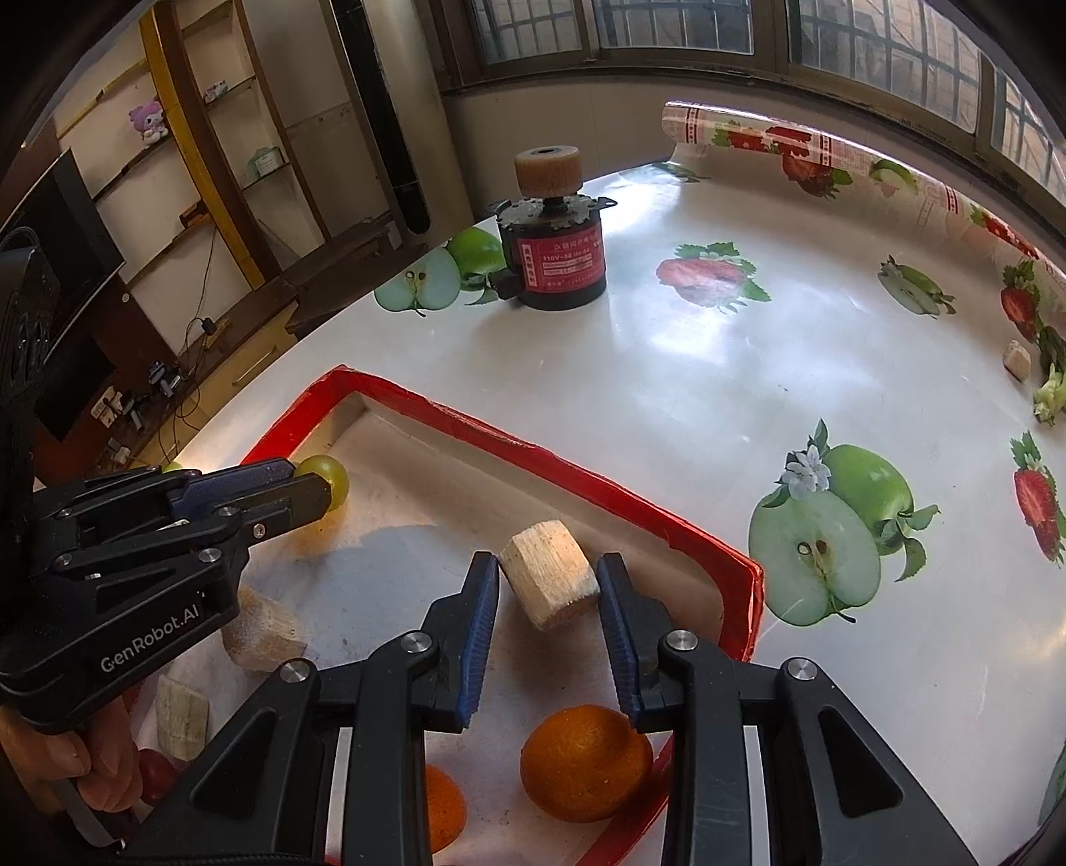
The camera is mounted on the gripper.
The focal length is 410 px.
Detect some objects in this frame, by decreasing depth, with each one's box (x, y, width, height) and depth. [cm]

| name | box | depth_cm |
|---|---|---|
| red white tray | [171, 368, 592, 498] | 16.6 |
| round wooden block | [514, 145, 69, 54] | 16.3 |
| orange fruit | [520, 705, 133, 118] | 7.8 |

